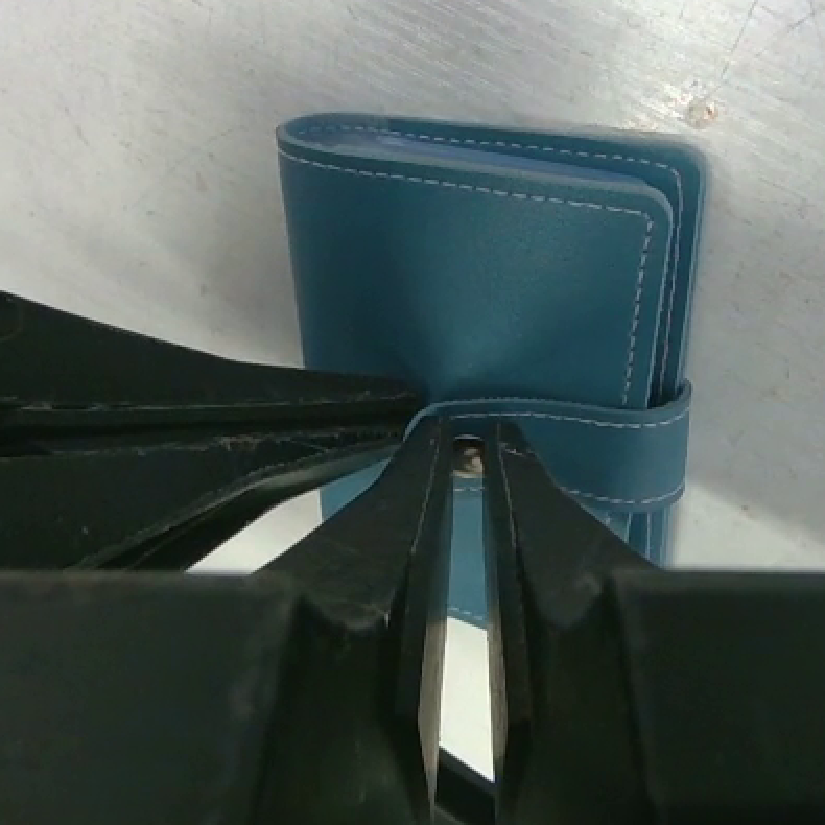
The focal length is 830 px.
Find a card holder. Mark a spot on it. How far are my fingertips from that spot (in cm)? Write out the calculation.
Where the fingertips would meet: at (468, 437), depth ~ 14.9 cm
Card holder: at (500, 268), depth ~ 13.9 cm
Forward = object depth - fingertip depth = 13.9 - 14.9 = -1.0 cm
Right of the fingertips ~ 0.6 cm
Down from the fingertips ~ -3.0 cm
Distance = sqrt(forward**2 + right**2 + down**2) = sqrt((-1.0)**2 + 0.6**2 + (-3.0)**2) = 3.2 cm
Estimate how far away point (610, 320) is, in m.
0.136
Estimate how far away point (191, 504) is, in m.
0.114
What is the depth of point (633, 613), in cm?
3.4
